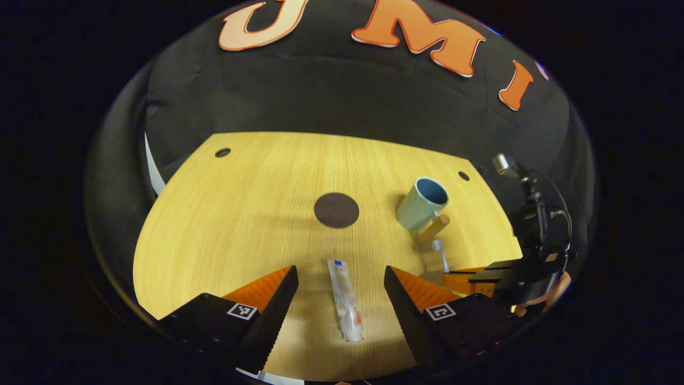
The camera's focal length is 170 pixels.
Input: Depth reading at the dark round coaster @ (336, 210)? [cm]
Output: Maybe 33.0 centimeters.
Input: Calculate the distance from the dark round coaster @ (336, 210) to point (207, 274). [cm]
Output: 28.6 centimeters
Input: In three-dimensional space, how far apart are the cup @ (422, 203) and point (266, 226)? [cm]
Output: Somewhere around 27.5 centimeters.
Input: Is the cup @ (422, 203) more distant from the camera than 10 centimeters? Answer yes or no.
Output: Yes
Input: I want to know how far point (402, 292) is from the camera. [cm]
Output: Point (402, 292) sits about 9.7 centimeters away.
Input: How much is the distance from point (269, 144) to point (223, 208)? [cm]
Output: Close to 26.9 centimeters.
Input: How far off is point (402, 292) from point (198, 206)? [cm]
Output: Best guess: 40.9 centimeters.
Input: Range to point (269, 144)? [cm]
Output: Somewhere near 46.5 centimeters.
